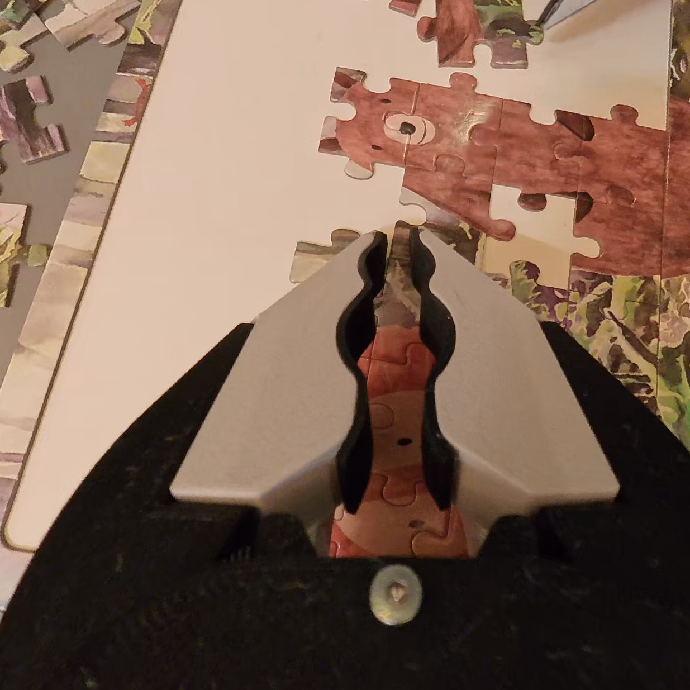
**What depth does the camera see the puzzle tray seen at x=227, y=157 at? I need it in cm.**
15.6

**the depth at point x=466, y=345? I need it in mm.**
89

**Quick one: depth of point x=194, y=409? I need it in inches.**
3.3

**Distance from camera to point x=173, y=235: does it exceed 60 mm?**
Yes

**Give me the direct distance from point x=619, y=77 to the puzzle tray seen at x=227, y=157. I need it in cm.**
15.1

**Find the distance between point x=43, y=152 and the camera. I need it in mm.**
159

